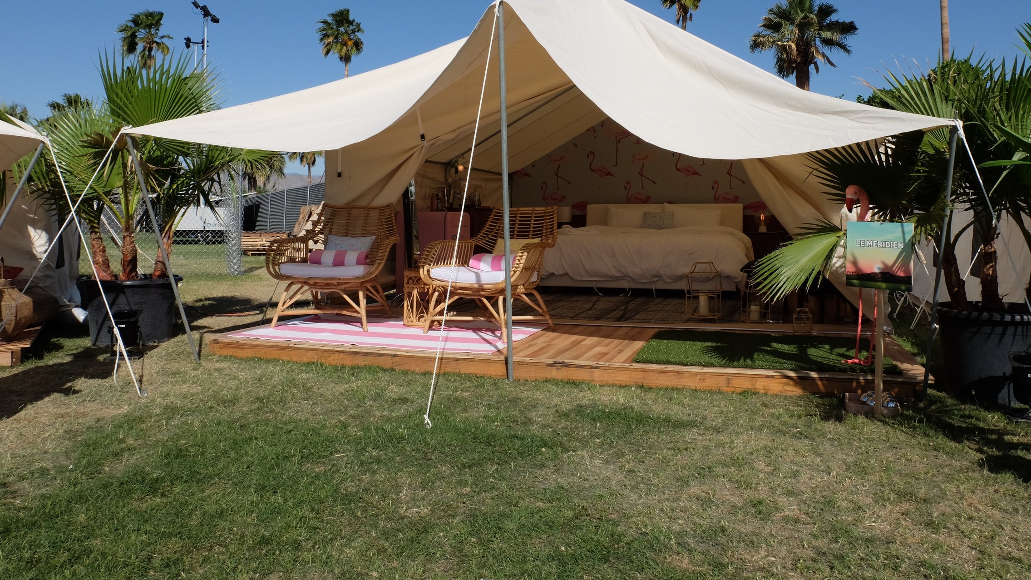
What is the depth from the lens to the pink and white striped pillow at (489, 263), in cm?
512.9
